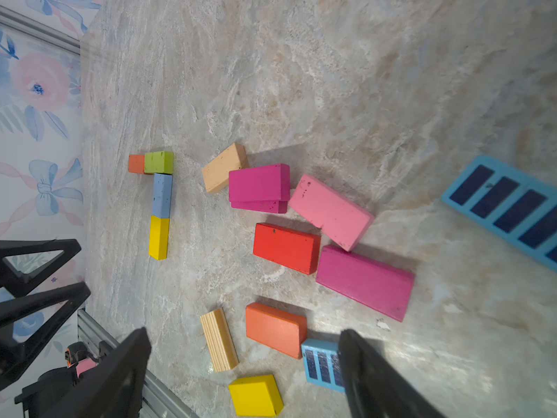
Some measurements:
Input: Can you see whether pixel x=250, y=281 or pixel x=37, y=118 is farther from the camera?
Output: The farther one is pixel x=37, y=118.
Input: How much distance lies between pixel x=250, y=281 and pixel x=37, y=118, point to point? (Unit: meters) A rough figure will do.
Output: Straight line: 0.76 meters.
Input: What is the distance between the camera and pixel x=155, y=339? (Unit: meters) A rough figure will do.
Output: Maybe 0.36 meters.
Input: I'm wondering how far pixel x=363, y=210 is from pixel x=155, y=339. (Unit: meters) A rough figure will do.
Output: It comes to 0.38 meters.
